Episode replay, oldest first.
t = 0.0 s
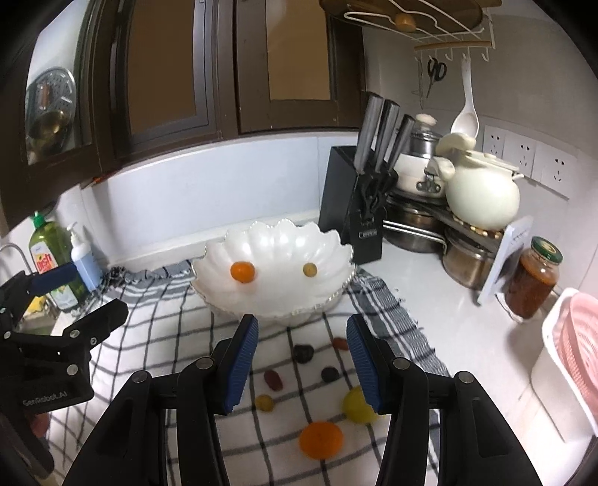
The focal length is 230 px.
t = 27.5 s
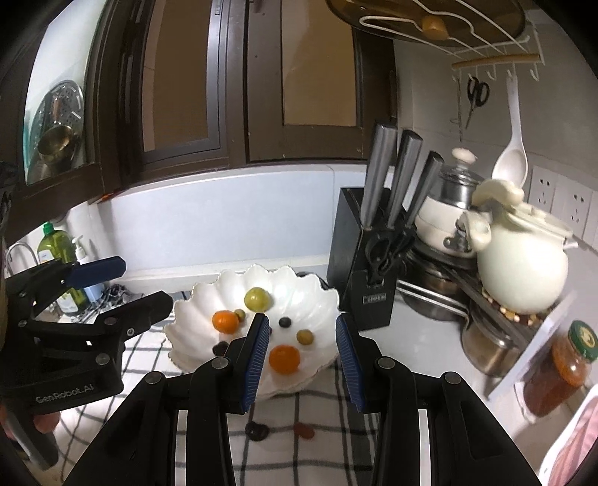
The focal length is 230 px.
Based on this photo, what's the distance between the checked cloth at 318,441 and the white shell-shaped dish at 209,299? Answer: Roughly 31.0cm in a straight line.
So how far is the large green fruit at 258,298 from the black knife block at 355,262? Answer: Somewhere around 18.7cm.
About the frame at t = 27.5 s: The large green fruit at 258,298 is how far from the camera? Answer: Maybe 40.6cm.
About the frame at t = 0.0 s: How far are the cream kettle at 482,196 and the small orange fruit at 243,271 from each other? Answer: My estimate is 43.9cm.
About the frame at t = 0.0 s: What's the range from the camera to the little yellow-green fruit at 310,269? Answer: I'd say 42.5cm.
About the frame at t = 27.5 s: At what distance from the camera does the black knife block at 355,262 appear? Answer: The camera is 32.6cm from the black knife block at 355,262.
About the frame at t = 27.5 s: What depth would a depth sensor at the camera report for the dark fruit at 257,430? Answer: Its depth is about 21.2cm.
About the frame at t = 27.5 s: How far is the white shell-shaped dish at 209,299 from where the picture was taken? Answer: The white shell-shaped dish at 209,299 sits about 40.7cm away.
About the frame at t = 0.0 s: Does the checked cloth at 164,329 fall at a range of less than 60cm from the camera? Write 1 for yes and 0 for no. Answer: 1
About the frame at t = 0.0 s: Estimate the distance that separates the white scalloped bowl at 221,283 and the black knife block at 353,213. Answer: 28.1cm
